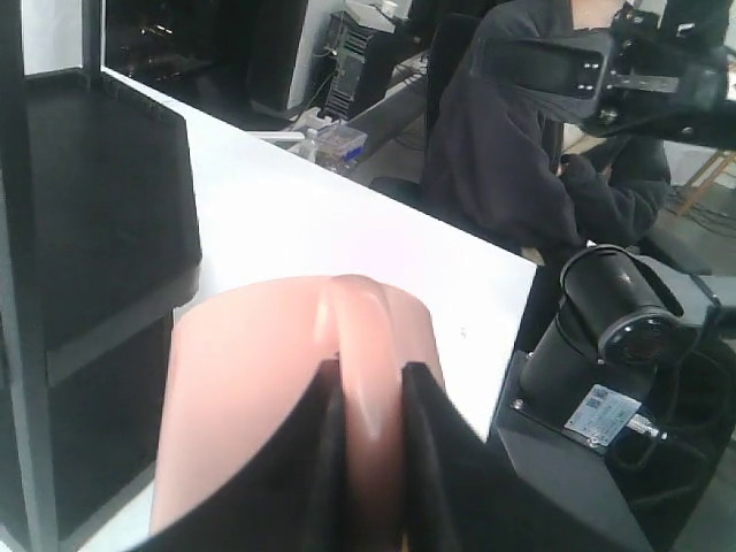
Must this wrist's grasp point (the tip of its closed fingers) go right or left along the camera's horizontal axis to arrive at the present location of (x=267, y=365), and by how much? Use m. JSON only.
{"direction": "left", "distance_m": 0.024}

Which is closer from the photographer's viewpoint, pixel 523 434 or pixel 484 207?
pixel 523 434

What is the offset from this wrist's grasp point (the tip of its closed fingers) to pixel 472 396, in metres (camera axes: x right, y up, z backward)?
(0.097, -0.104, -0.410)

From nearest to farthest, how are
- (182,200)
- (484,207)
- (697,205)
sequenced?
1. (182,200)
2. (484,207)
3. (697,205)

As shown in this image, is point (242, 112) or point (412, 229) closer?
point (412, 229)

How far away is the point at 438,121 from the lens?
43.33 inches

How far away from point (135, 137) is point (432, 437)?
0.380 m

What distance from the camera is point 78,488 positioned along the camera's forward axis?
0.351m

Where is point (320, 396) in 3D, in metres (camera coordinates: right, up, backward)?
(-0.008, -0.025, -0.099)

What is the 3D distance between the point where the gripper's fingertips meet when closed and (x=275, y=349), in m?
0.027

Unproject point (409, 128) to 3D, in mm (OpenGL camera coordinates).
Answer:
(255, 720, -3335)

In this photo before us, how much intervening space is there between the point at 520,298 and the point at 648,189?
550 mm

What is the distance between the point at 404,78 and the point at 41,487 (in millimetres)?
3698

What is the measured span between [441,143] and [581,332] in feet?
2.217

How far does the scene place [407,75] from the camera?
3.789 m

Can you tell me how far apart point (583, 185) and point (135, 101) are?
0.812 m

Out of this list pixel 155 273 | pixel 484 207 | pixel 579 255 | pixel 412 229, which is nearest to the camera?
pixel 155 273

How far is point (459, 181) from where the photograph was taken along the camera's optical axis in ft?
3.405

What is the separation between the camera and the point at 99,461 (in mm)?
368

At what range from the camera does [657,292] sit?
425 millimetres

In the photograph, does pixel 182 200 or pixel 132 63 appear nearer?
pixel 182 200

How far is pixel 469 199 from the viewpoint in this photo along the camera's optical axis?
1.031 meters

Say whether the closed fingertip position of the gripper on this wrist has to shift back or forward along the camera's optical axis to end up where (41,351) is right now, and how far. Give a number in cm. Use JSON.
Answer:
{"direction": "forward", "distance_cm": 11.5}

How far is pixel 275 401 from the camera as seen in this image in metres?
0.125

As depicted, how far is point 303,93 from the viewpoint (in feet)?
9.334

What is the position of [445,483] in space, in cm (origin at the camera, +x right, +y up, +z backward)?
(1.0, -3.0, -7.4)

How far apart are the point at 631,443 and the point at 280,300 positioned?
18.16 inches
